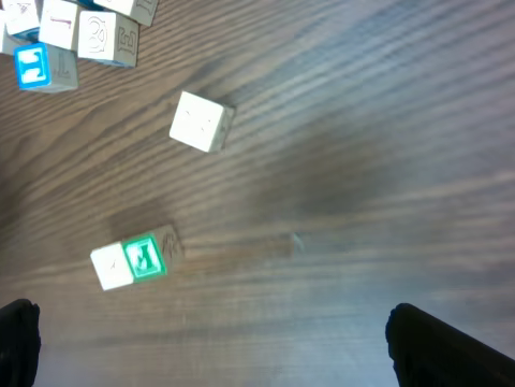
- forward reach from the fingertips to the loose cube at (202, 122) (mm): 147
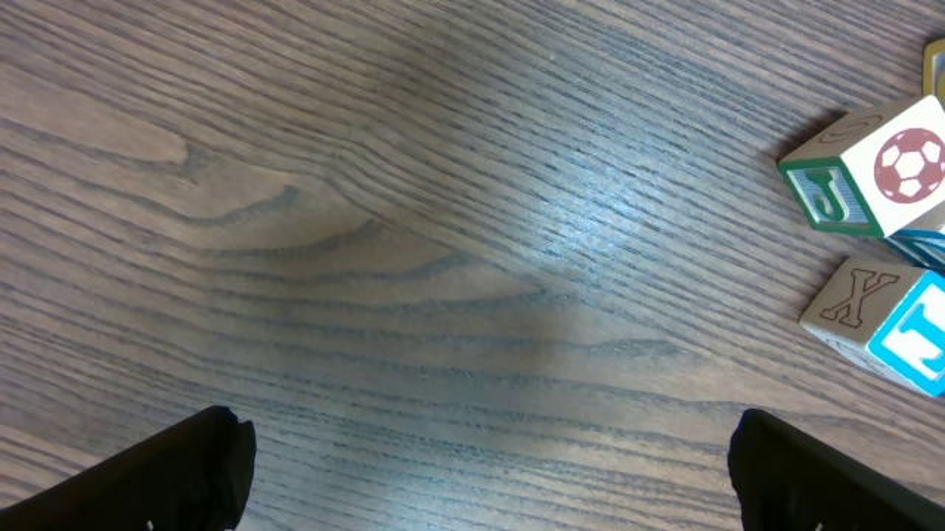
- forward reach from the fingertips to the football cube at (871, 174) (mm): 65
